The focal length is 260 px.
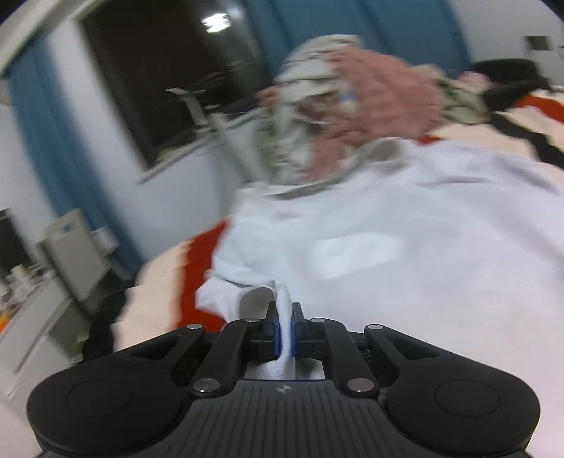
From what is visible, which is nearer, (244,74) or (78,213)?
(78,213)

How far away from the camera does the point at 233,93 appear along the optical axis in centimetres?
127.3

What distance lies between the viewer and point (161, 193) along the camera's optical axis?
1429 mm

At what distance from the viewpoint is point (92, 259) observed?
91.5 cm

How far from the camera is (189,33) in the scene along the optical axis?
1075mm

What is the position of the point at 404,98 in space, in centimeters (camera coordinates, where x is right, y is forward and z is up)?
(39.4, 70.0, 49.0)

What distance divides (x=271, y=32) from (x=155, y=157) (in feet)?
3.234

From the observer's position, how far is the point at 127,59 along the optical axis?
3.378 feet

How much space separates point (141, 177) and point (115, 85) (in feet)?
2.020

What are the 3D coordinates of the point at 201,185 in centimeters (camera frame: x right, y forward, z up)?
(-49.6, 147.9, 36.7)

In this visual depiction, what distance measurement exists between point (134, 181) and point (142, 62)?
29.13 inches

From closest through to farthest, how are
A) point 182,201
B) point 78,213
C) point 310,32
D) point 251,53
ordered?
point 78,213 < point 310,32 < point 251,53 < point 182,201

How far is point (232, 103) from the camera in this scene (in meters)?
1.267

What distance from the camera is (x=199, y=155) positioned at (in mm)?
1402

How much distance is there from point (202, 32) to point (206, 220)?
1175 mm

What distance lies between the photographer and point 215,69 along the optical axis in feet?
3.941

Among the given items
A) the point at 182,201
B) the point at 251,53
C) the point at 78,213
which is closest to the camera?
the point at 78,213

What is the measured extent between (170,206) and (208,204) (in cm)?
24.3

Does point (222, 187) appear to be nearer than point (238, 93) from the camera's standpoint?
No

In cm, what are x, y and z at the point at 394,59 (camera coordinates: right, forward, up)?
(37.4, 67.2, 64.0)

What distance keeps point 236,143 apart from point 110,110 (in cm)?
82.6

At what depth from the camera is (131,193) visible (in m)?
1.370

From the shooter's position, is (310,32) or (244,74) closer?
(310,32)
